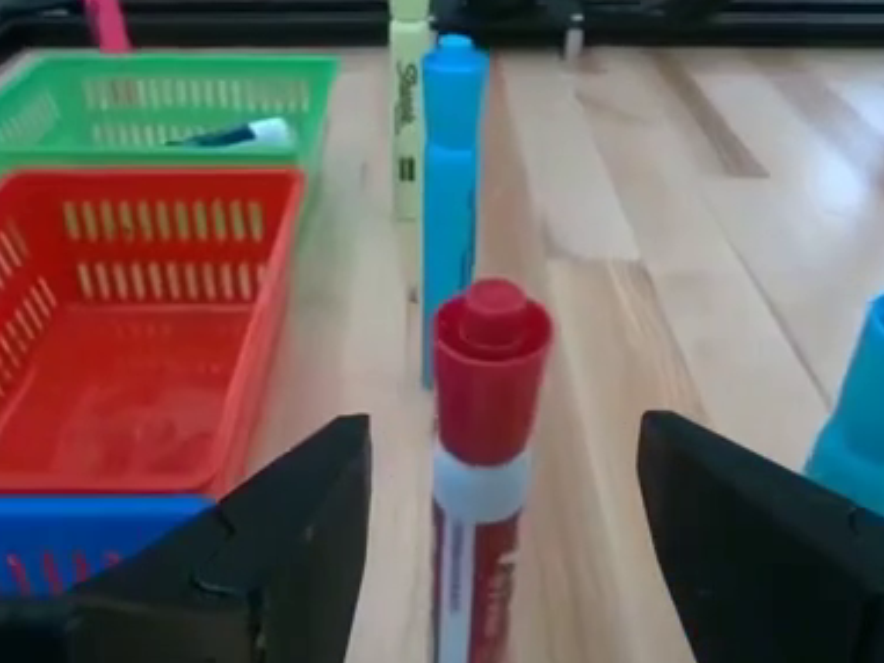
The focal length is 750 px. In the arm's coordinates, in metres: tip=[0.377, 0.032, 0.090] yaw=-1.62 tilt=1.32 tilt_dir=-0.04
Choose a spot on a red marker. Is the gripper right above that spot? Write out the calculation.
Red marker: pixel (493, 325)
Spot straight below the gripper: (512, 451)
Offset right in the picture ≈ -0.002 m
Offset up in the picture ≈ 0.008 m
Picture right, in the arm's axes = (cos(yaw), sin(yaw)) = (cos(-1.62), sin(-1.62)) = (-0.049, -0.999)
Picture up, in the arm's axes = (-sin(yaw), cos(yaw)) = (0.999, -0.049)
Move = offset right × picture right + offset up × picture up = -0.002 × (-0.049, -0.999) + 0.008 × (0.999, -0.049) = (0.008, 0.002) m
Goal = tip + move = (0.377, 0.032) + (0.008, 0.002) = (0.385, 0.034) m
Distance to move = √(0.008² + 0.002²) = 0.008 m
Lined up (within 0.02 m)? 0.008 < 0.02, so yes
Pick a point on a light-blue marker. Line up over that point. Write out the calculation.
Light-blue marker: pixel (455, 66)
Spot straight below the gripper: (512, 451)
Offset right in the picture ≈ -0.006 m
Offset up in the picture ≈ 0.126 m
Picture right, in the arm's axes = (cos(yaw), sin(yaw)) = (cos(-1.62), sin(-1.62)) = (-0.049, -0.999)
Picture up, in the arm's axes = (-sin(yaw), cos(yaw)) = (0.999, -0.049)
Move = offset right × picture right + offset up × picture up = -0.006 × (-0.049, -0.999) + 0.126 × (0.999, -0.049) = (0.126, 0.000) m
Goal = tip + move = (0.377, 0.032) + (0.126, 0.000) = (0.503, 0.032) m
Distance to move = √(0.126² + 0.000²) = 0.126 m
Lined up before moving (within 0.02 m)? 0.126 ≥ 0.02, so no
